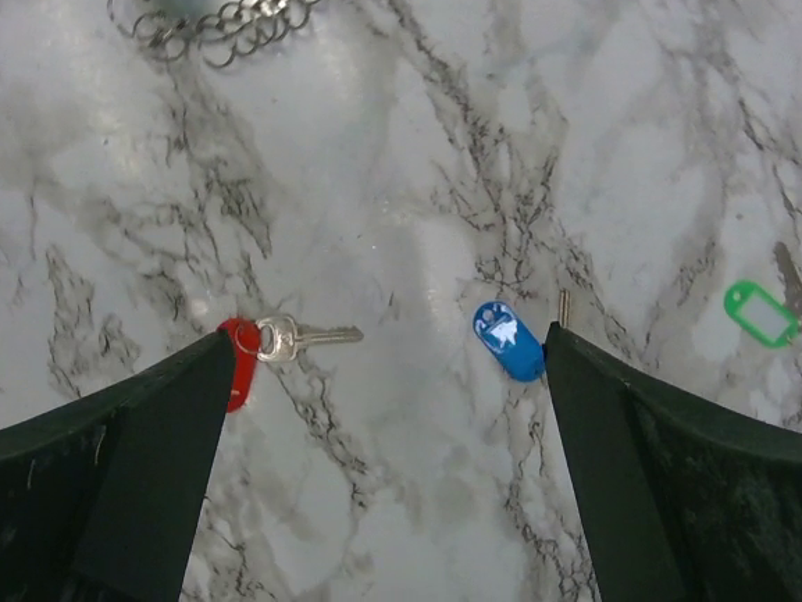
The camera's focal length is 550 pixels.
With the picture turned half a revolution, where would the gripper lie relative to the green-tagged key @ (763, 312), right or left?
right
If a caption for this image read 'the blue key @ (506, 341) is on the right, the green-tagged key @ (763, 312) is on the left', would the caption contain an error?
yes
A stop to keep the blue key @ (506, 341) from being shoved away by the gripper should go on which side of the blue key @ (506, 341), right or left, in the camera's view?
right
